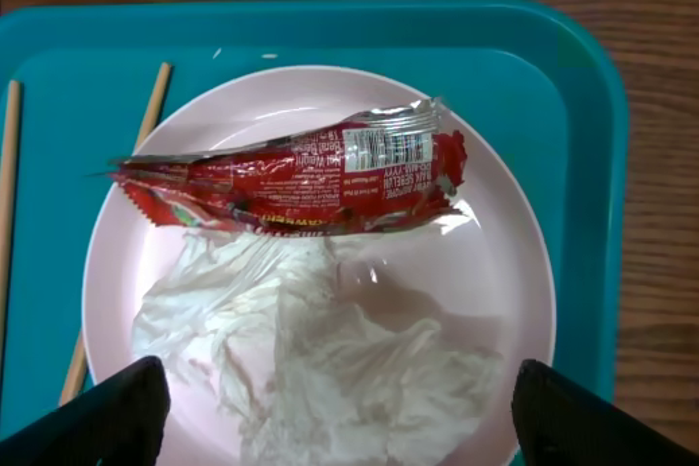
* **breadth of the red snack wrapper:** 1.4 inches
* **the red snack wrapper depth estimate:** 6.1 inches
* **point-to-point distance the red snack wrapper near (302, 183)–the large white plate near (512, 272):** 3.3 inches
